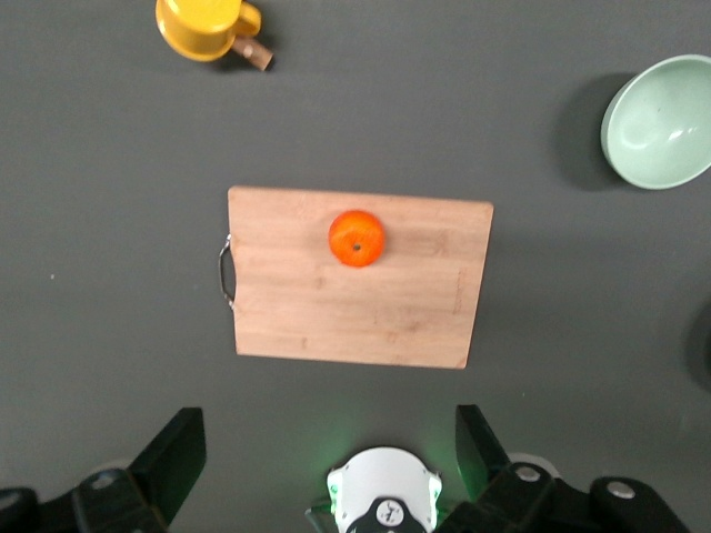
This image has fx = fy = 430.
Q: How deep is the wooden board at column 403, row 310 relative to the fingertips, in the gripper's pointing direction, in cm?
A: Roughly 42.0 cm.
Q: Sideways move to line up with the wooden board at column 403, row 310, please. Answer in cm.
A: 7.0 cm right.
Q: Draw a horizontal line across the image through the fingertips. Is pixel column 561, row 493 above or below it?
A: Below.
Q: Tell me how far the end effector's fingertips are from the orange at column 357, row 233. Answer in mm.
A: Roughly 344 mm.
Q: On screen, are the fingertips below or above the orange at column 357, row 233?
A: Below.
